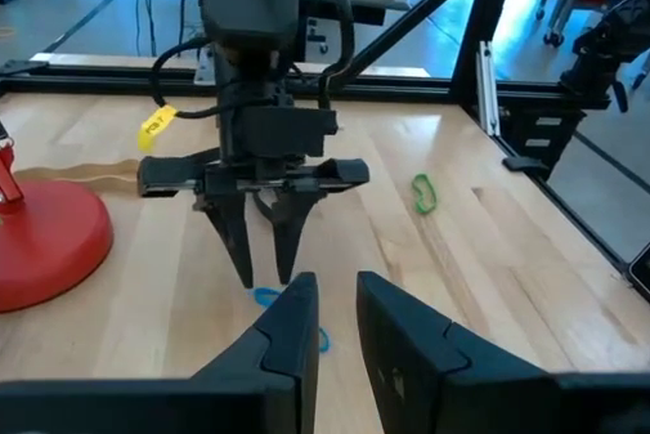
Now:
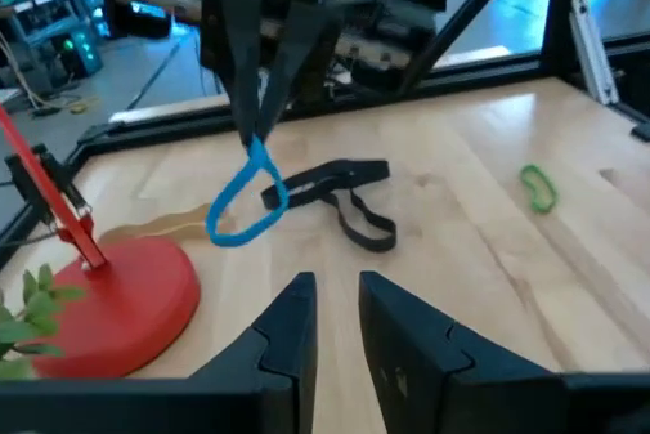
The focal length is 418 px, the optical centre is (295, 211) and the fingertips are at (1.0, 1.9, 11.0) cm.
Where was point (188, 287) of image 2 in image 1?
[102, 234]
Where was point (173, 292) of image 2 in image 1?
[87, 237]
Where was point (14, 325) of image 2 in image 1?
out of view
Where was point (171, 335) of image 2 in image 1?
[79, 276]
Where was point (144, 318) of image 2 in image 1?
[55, 256]
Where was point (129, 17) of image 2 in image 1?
out of view
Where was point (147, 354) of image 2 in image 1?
[54, 290]
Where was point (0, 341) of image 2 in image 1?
out of view
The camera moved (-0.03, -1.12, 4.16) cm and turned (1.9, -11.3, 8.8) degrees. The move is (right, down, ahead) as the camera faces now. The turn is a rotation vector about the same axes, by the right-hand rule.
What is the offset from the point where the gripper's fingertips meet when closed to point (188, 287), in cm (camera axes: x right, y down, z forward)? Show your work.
Match in image 1: (102, 234)
Lens distortion: small
Without the rotation = (102, 234) rotated by (-1.9, 11.3, -8.8) degrees = (200, 267)
Disparity in y = 267 - 287 = -20 px
Pixels from centre = 267 - 211 = 56 px
Depth = (focal length * move down - pixels from centre * move ahead) / disparity = (418 * (-1.12) - 56 * 4.16) / (-20) = (-468.16 - 232.96) / (-20) = -701.12 / (-20) = 35.1 cm
Right of the camera = (x - centre x) * depth / focal length = (188 - 295) * 35.1 / 418 = -9.0 cm
Down from the camera = (y - centre y) * depth / focal length = (287 - 211) * 35.1 / 418 = 6.4 cm
From the fingertips = (right, down, depth) - fingertips = (-9.0, 6.4, 35.1) - (1.0, 1.9, 11.0) = (-10.0, 4.5, 24.1) cm
If I closed now, would that point be between the fingertips? no
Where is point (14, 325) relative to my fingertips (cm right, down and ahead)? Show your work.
Match in image 1: out of view, so can't triangulate
Depth by eye ≈ 21.6 cm
Right of the camera ≈ -14.7 cm
Down from the camera ≈ 5.9 cm
From the fingertips = (right, down, depth) - fingertips = (-14.7, 5.9, 21.6) - (1.0, 1.9, 11.0) = (-15.7, 4.0, 10.6) cm
If I closed now, would that point be between the fingertips? no
